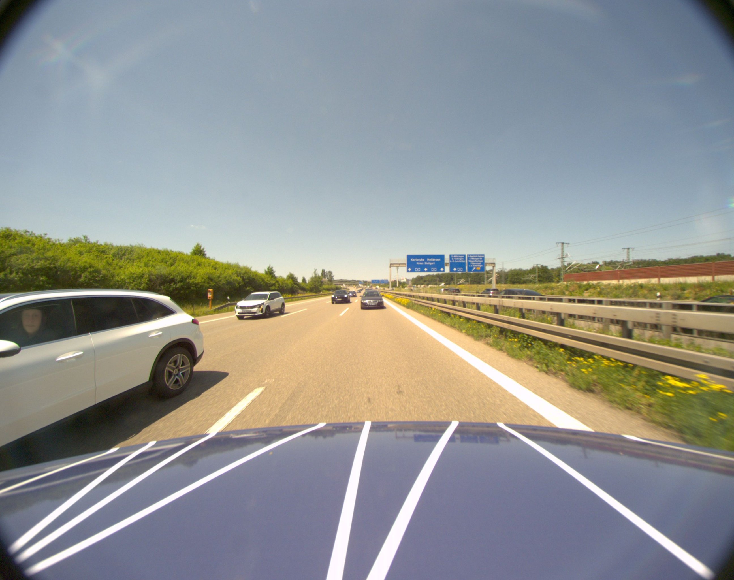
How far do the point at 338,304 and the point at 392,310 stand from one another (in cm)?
1172

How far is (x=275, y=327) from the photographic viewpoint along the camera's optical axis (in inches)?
481

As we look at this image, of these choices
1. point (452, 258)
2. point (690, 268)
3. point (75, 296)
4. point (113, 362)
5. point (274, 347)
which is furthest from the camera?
point (452, 258)

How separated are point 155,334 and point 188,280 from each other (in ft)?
103

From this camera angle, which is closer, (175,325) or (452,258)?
(175,325)

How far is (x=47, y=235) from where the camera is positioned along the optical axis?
23.3m

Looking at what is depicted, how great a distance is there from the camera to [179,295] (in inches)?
1142

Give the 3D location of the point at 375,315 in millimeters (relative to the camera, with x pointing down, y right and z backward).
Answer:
(1410, 466, -15840)

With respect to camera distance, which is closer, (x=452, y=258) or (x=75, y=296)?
(x=75, y=296)

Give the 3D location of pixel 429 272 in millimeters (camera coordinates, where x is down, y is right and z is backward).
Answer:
(-4747, 14119, -59959)

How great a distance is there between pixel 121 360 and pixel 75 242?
3877 centimetres

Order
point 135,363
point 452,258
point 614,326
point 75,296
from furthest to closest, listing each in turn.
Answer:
point 452,258, point 75,296, point 614,326, point 135,363

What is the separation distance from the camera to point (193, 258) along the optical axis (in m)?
39.3

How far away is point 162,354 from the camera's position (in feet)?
12.1

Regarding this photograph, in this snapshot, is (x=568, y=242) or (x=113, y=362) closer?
(x=113, y=362)

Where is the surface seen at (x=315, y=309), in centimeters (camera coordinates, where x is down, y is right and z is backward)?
(147, -458, -2230)

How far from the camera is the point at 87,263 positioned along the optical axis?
20.2 metres

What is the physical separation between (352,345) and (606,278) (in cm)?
5012

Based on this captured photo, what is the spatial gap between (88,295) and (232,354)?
22.3m

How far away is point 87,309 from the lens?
9.86 feet

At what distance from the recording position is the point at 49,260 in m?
17.9

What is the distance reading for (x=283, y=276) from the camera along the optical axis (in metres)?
75.4

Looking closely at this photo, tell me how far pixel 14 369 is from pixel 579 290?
5438 cm
